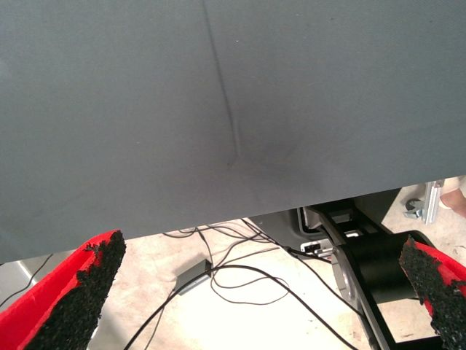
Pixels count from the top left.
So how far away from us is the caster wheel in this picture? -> That's 1263 millimeters.
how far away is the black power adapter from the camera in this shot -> 1402 millimeters.
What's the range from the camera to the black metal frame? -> It's 768 millimeters away.
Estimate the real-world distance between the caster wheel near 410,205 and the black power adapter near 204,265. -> Around 993 millimeters, point to point.
